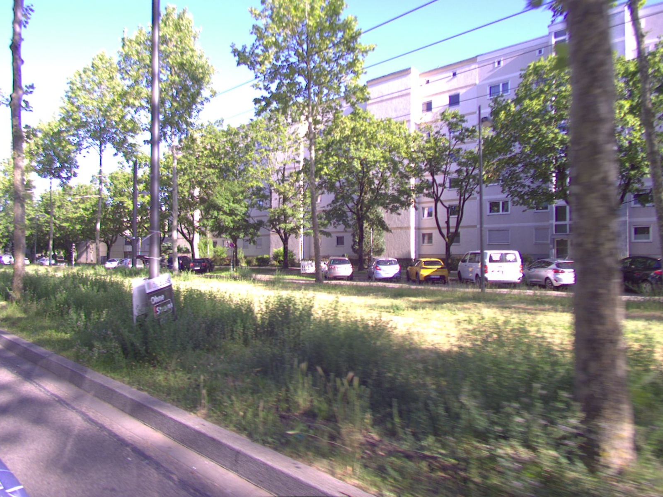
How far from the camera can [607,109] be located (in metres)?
2.40

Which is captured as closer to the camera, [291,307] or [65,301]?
[65,301]

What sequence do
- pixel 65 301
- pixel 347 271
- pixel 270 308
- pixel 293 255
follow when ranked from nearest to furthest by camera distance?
pixel 65 301
pixel 270 308
pixel 347 271
pixel 293 255

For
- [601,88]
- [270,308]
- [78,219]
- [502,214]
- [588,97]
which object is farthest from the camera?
[78,219]

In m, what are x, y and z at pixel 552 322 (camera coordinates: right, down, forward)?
(4.19, 1.37, 8.09)

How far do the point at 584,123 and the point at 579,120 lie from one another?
0.15m

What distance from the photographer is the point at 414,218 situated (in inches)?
1737

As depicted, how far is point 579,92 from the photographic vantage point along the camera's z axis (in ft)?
8.34

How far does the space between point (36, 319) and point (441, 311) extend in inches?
326

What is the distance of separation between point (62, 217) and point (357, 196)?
6300 centimetres

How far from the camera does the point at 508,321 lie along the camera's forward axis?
813 centimetres

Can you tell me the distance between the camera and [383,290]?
49.3ft

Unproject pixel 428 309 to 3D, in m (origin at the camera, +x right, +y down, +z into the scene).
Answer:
(2.20, 1.34, 9.50)

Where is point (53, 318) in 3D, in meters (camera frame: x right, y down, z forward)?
(-5.54, 1.36, 7.96)

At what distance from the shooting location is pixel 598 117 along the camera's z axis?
2.44 meters

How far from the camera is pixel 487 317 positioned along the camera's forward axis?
869cm

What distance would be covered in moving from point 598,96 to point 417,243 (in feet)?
141

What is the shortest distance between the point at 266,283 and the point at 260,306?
28.9 feet

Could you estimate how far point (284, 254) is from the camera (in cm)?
4926

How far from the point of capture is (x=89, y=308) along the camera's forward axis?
26.3ft

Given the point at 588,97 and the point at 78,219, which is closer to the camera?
the point at 588,97

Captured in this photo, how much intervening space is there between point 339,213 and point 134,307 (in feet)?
85.8

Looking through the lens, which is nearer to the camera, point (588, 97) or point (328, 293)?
point (588, 97)
